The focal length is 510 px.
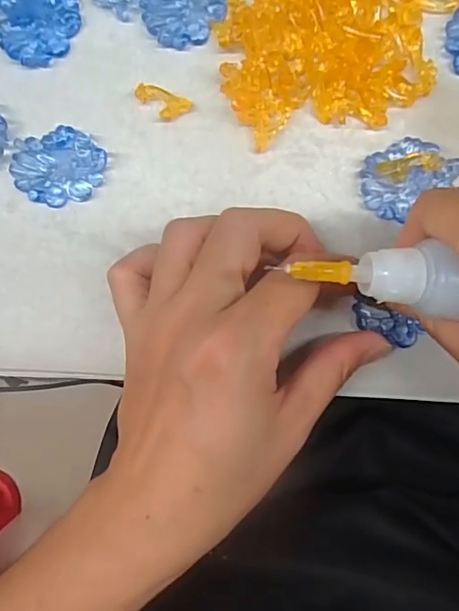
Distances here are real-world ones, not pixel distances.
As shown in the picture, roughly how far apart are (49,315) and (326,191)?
0.123m

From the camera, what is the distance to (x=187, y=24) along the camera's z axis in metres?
0.205

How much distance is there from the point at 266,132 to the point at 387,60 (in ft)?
0.171

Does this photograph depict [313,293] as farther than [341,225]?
No

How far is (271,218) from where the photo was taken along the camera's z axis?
0.178m

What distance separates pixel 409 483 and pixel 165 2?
0.270m

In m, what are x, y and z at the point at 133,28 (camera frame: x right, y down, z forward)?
(-0.039, -0.113, 0.208)

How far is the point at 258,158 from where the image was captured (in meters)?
0.205

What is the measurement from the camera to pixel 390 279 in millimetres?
144

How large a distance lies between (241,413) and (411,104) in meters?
0.139

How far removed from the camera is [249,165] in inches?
8.09

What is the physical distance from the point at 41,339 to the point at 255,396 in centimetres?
10.3

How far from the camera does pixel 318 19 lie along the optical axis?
0.638ft

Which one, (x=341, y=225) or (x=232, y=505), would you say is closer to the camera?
(x=232, y=505)

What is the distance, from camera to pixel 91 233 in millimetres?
209

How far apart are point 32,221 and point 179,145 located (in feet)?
0.221

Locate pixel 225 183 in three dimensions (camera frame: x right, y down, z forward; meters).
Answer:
(-0.002, -0.050, 0.206)

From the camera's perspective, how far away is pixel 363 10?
7.54 inches

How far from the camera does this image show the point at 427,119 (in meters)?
0.200

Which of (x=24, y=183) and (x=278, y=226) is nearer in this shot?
(x=278, y=226)

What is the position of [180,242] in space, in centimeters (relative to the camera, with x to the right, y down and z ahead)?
(-1.7, -2.2, 17.8)
